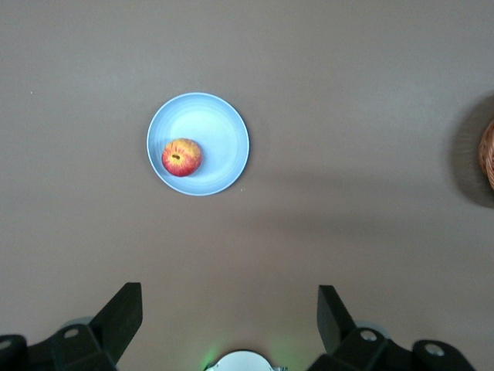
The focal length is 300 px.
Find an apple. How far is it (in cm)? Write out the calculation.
Pixel: (182, 154)
Endpoints: (161, 157), (201, 157)
Apparent size = 201 - 161 = 40 px
True size ~ 7.4 cm
Distance from the camera = focal length * true size / apparent size = 300 * 7.4 / 40 = 55.5 cm
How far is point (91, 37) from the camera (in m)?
0.565
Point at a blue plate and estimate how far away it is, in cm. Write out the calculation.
Pixel: (201, 117)
Endpoints: (197, 93), (197, 195)
Apparent size = 195 - 93 = 102 px
True size ~ 19.9 cm
Distance from the camera = focal length * true size / apparent size = 300 * 19.9 / 102 = 58.5 cm
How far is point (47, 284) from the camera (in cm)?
66.4
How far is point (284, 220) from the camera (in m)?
0.645
